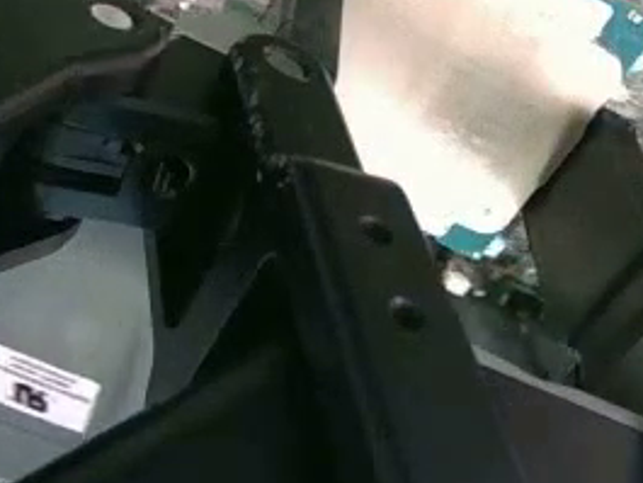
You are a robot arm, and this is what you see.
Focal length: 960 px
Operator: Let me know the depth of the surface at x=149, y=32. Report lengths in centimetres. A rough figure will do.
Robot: The distance from the camera to the surface at x=149, y=32 is 10 centimetres.
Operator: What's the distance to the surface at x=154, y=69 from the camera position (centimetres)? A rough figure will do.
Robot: The surface at x=154, y=69 has a depth from the camera of 11 centimetres.
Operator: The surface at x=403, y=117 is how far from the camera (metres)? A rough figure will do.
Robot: The surface at x=403, y=117 appears at a camera distance of 0.15 metres.
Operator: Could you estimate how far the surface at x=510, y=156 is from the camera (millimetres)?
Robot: The surface at x=510, y=156 has a depth from the camera of 148 millimetres.
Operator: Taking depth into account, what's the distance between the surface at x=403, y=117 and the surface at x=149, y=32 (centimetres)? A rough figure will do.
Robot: The estimated distance from the surface at x=149, y=32 to the surface at x=403, y=117 is 5 centimetres.
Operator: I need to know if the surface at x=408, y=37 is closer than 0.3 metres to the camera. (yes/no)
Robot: yes
